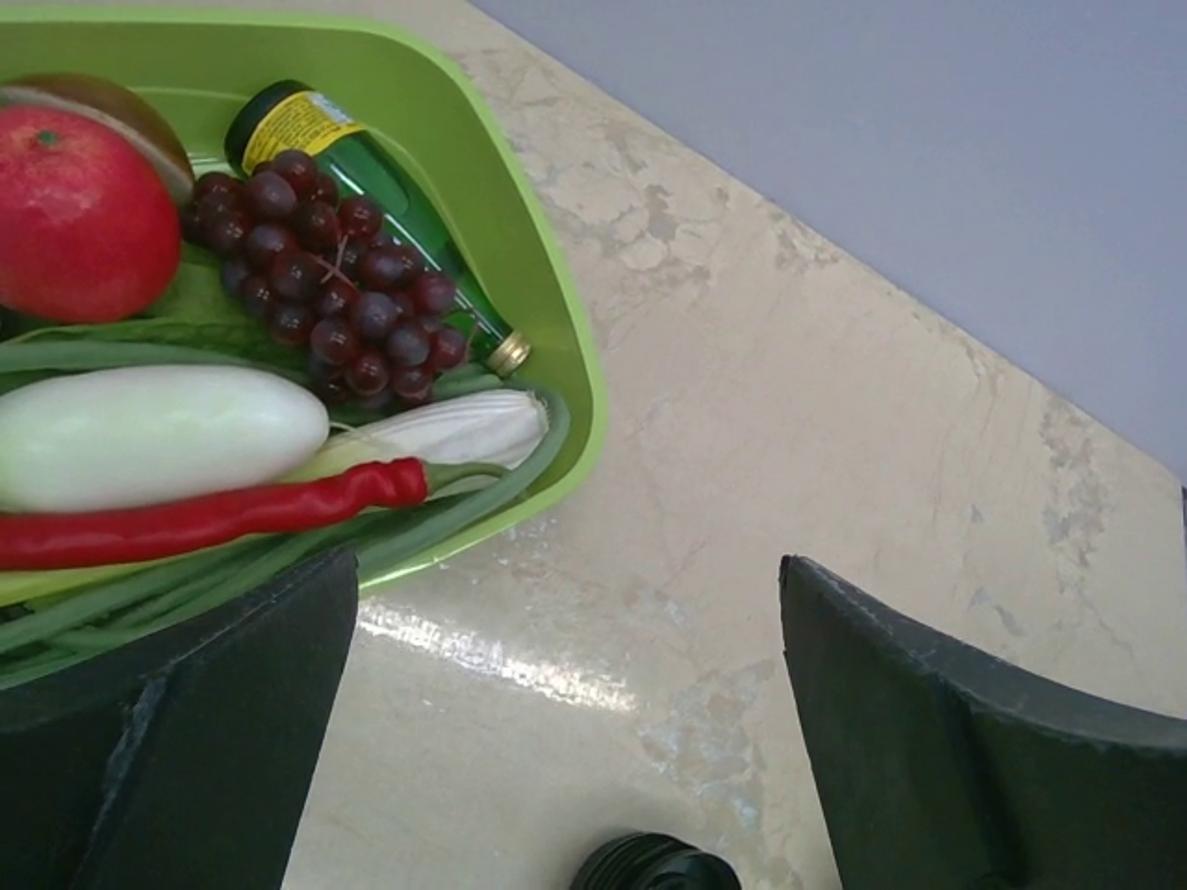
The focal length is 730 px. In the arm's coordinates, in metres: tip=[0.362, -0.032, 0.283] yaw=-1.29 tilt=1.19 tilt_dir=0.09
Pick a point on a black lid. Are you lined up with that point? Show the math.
Black lid: pixel (266, 101)
Going straight down, the gripper lands at: (355, 636)
Gap right in the image ≈ -0.081 m
Gap up in the image ≈ 0.250 m
Image right, in the arm's axes = (cos(yaw), sin(yaw)) = (cos(-1.29), sin(-1.29)) = (0.277, -0.961)
Image up, in the arm's axes = (-sin(yaw), cos(yaw)) = (0.961, 0.277)
Move = gap right × image right + gap up × image up = -0.081 × (0.277, -0.961) + 0.250 × (0.961, 0.277) = (0.218, 0.147) m
Target = tip + move = (0.362, -0.032) + (0.218, 0.147) = (0.580, 0.115) m
Distance to move = √(0.218² + 0.147²) = 0.263 m
Lined up (within 0.02 m)? 0.263 ≥ 0.02, so no
